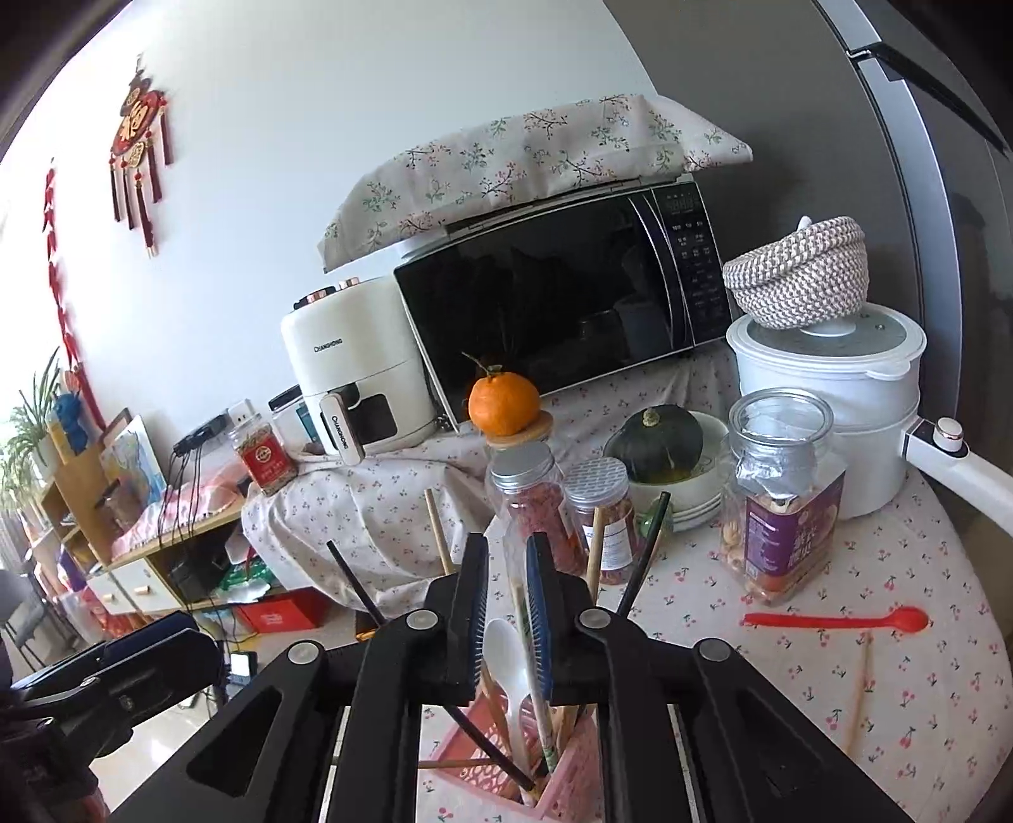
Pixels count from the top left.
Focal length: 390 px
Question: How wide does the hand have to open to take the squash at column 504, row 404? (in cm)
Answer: 8.0 centimeters wide.

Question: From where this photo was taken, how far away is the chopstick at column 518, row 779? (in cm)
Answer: I'd estimate 17.0 centimeters.

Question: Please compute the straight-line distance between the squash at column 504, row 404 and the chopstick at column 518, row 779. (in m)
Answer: That's roughly 0.353 meters.

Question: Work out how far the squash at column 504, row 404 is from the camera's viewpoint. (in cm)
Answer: The squash at column 504, row 404 sits about 42.5 centimeters away.

